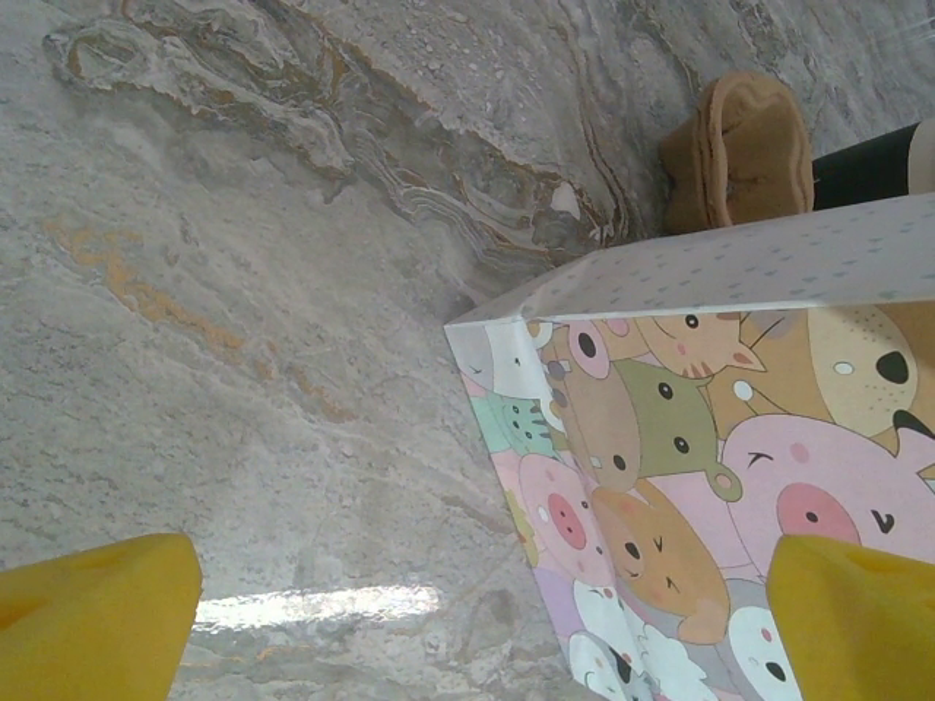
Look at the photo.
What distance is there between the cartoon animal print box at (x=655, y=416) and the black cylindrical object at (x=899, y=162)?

Approximately 29.9 cm.

